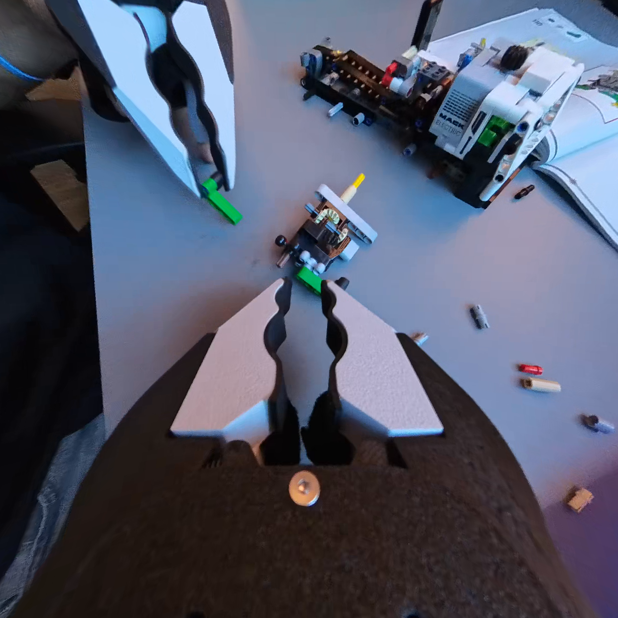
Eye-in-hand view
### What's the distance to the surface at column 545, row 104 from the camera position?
15.2 centimetres

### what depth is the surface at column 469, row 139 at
17.4 centimetres

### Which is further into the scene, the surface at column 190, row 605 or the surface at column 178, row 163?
the surface at column 178, row 163

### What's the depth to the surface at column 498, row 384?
15.9 centimetres

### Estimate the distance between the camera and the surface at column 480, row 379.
16.0 centimetres

